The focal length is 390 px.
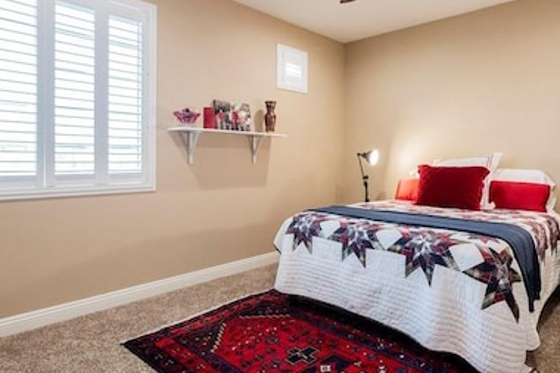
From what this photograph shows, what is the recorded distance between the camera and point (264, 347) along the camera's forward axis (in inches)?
94.4

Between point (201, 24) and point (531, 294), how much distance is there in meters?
3.25

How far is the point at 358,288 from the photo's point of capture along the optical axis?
2.52 m

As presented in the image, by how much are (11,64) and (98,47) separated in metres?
0.58

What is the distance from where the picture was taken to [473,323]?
2003 mm

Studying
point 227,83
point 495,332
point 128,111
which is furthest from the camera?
point 227,83

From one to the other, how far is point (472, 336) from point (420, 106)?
2.86 meters

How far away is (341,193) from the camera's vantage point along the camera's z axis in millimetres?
5085

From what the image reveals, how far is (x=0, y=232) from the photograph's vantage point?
259cm

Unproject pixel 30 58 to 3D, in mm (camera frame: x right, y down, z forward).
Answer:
(-1615, -844, 2601)

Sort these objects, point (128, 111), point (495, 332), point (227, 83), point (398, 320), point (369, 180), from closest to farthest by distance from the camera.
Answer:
point (495, 332) → point (398, 320) → point (128, 111) → point (227, 83) → point (369, 180)

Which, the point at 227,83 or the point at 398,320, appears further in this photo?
the point at 227,83

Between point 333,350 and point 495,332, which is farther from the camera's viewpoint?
point 333,350

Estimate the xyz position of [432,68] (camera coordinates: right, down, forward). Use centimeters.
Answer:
(169, -130, 413)

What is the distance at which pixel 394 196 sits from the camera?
4.46 m

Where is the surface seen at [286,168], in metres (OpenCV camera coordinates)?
(0.09, -0.21, 4.36)

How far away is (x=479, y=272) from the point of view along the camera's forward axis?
2002 millimetres

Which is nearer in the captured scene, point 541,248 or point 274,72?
point 541,248

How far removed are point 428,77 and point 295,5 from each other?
1649 mm

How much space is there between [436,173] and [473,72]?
1.30 meters

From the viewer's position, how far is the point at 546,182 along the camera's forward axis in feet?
10.8

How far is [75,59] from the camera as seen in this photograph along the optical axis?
2817mm

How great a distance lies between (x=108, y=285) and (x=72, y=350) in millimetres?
679
